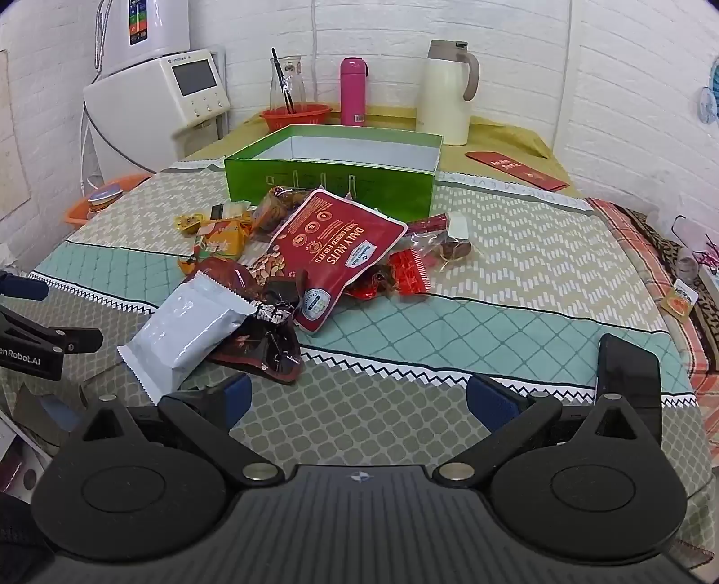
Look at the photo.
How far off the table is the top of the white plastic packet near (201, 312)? Its top is 3.3 centimetres up.
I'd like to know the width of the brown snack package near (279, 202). Approximately 3.4 centimetres.
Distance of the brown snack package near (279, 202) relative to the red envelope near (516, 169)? Looks like 50.3 centimetres.
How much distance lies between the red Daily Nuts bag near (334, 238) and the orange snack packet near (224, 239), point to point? roughly 12.4 centimetres
